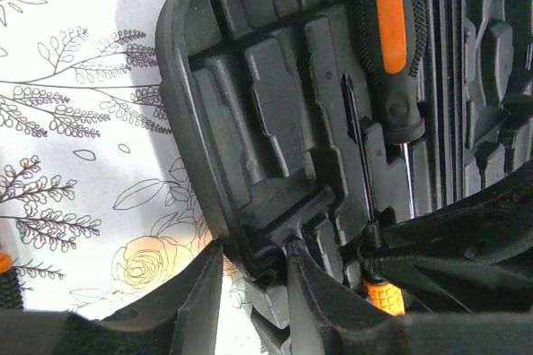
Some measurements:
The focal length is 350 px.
Question: To close the sideways distance to the orange-and-black handle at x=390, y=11, should the arm shift left or right as seen by the wrist camera?
a: right
b: left
Answer: a

Question: If the orange-and-black handle were shoved to the left across the picture, would it head toward the edge or the middle?
a: the middle
b: the edge
Answer: a

